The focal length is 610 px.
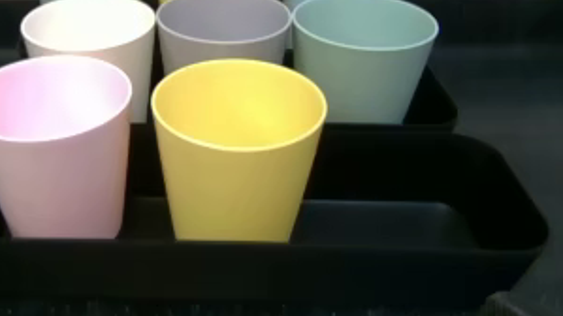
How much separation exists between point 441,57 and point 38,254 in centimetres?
35.5

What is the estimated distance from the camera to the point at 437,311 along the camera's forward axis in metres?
0.30

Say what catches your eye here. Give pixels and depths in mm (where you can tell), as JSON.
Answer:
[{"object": "tray", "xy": [258, 269], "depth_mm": 268}, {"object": "yellow cup", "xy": [238, 147]}, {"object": "pink cup", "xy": [48, 145], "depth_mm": 228}]

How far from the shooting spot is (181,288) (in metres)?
0.27

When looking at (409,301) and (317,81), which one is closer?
(409,301)

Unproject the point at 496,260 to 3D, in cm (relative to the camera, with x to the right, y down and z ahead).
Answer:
(8.5, 4.1, 27.4)

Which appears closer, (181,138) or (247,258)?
(181,138)

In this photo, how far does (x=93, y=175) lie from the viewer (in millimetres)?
252

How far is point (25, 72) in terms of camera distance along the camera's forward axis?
0.27 metres

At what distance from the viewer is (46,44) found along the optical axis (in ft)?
1.09

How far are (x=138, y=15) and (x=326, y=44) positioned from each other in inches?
4.31

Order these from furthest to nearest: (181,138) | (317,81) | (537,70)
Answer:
(537,70)
(317,81)
(181,138)

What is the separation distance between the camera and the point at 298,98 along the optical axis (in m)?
0.29

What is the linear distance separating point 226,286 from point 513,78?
1.005 feet

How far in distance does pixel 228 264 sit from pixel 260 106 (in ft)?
0.26

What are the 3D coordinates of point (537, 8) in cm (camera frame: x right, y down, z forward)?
(18.8, -11.4, 50.5)

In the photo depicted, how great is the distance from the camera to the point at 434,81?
0.38m

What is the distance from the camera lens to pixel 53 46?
0.34 metres
